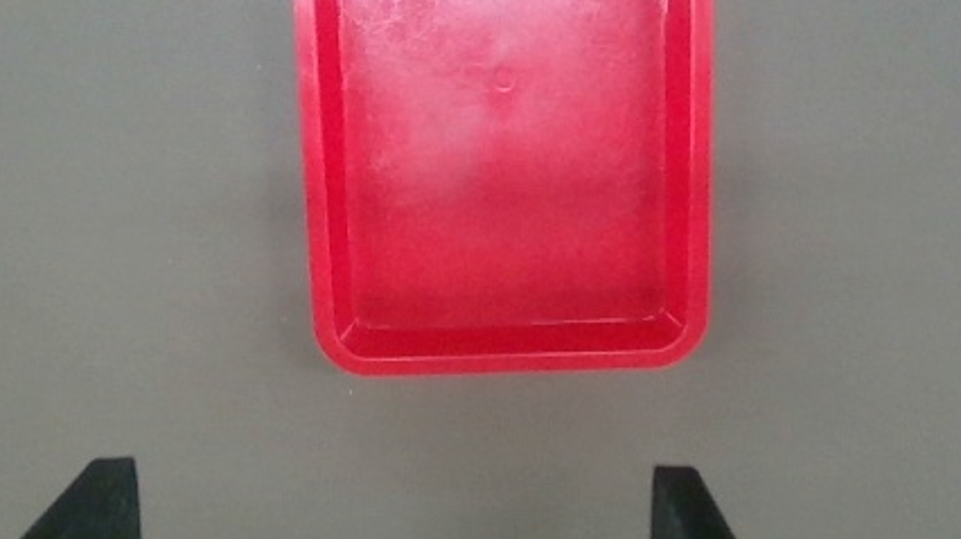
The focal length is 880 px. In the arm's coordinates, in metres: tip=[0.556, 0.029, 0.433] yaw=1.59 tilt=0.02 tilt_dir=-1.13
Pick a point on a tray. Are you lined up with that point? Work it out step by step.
Tray: at (504, 16)
Where the gripper would land: (451, 173)
Offset right in the picture: about 0.037 m
Offset up in the picture: about 0.105 m
Picture right, in the arm's axes = (cos(yaw), sin(yaw)) = (cos(1.59), sin(1.59)) = (-0.019, 1.000)
Picture up, in the arm's axes = (-sin(yaw), cos(yaw)) = (-1.000, -0.019)
Move = offset right * picture right + offset up * picture up = 0.037 * (-0.019, 1.000) + 0.105 * (-1.000, -0.019) = (-0.106, 0.035) m
Target = tip + move = (0.556, 0.029) + (-0.106, 0.035) = (0.450, 0.064) m
Distance to move = sqrt((-0.106)^2 + 0.035^2) = 0.112 m
Lined up (within 0.02 m)? 0.112 >= 0.02, so no
